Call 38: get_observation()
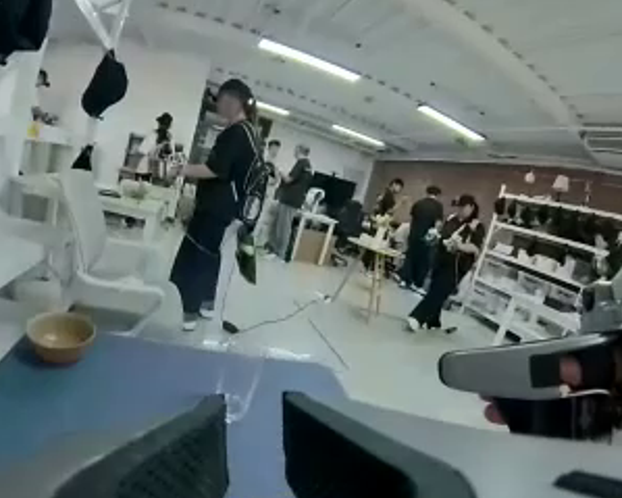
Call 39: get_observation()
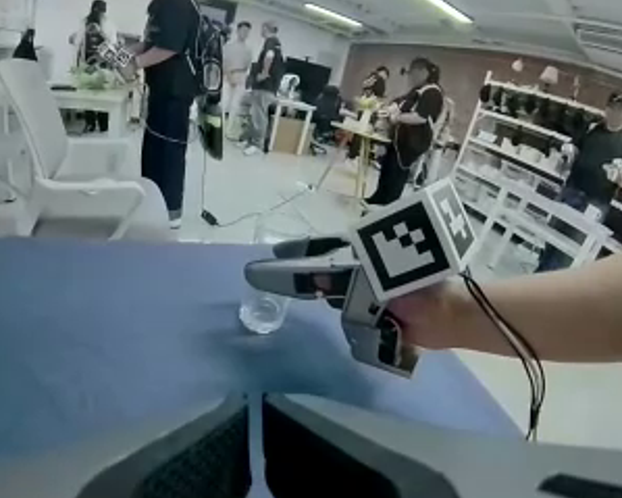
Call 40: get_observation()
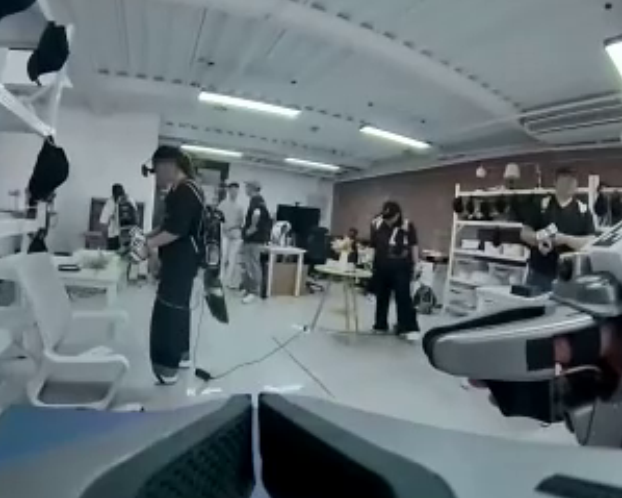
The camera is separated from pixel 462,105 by 3.7 meters.
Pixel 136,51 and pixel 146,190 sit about 2.4 meters from each other.
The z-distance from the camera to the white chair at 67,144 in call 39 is 1.0 meters.
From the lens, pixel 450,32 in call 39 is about 4.4 meters away.
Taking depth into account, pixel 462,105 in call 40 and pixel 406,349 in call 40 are 3.0 meters apart.
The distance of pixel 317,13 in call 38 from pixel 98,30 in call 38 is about 2.7 meters.
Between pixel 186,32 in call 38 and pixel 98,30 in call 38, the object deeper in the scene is pixel 186,32 in call 38.
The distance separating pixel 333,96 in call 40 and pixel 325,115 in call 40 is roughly 0.6 meters.
